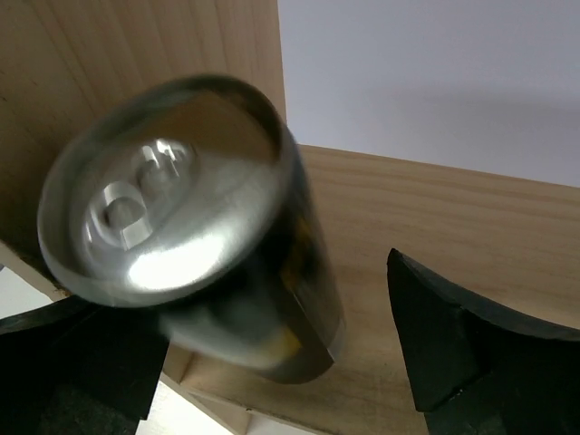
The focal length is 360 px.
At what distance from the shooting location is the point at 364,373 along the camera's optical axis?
0.182 metres

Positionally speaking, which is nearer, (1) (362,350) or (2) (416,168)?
(1) (362,350)

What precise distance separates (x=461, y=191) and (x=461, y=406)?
20.0 centimetres

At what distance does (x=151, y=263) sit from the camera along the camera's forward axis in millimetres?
73

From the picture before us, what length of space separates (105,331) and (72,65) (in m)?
0.067

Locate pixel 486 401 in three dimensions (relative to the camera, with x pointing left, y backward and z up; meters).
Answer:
(-0.038, -0.070, -0.037)

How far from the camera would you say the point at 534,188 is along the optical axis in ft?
0.831

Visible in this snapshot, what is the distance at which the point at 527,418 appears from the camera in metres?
0.062

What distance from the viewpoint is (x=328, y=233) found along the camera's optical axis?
0.237 metres

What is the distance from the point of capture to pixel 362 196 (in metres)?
0.256

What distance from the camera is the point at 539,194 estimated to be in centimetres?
25.0

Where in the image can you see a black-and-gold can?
(227, 263)

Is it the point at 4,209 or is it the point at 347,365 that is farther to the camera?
the point at 347,365

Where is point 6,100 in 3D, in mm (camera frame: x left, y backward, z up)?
(61, -74, 24)

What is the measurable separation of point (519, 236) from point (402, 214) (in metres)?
0.075

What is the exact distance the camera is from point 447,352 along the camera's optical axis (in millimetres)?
89

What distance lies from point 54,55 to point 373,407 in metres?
0.185

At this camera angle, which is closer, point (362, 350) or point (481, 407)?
point (481, 407)
